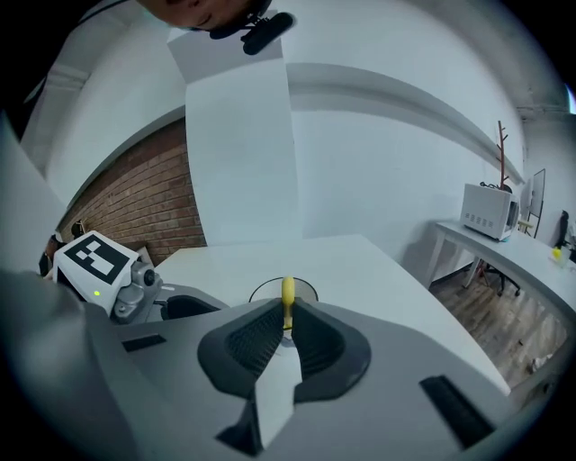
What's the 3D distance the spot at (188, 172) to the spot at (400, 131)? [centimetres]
116.9 cm

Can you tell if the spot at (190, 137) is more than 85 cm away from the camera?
no

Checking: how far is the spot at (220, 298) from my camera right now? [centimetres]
25.8 cm

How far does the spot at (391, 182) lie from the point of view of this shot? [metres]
0.613 m

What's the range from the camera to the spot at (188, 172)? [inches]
23.5 in

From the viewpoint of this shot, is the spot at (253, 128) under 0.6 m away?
yes

